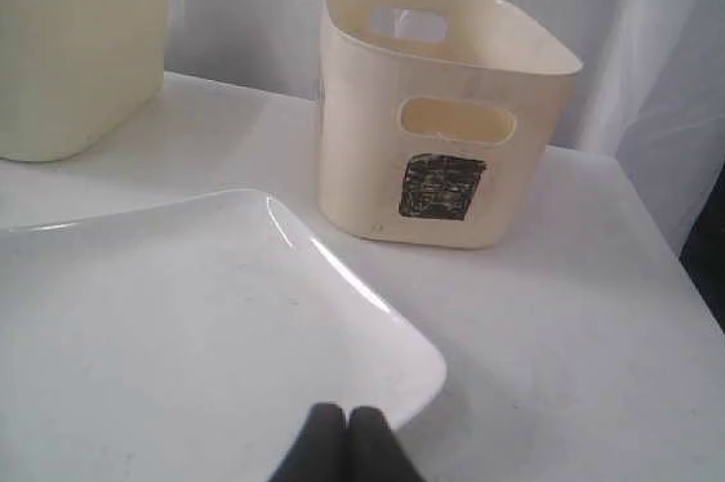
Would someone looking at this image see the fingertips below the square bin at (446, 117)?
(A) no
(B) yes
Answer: (B)
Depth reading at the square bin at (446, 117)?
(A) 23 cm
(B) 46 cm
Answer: (B)
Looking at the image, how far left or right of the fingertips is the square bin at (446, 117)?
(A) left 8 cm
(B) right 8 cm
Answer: (B)
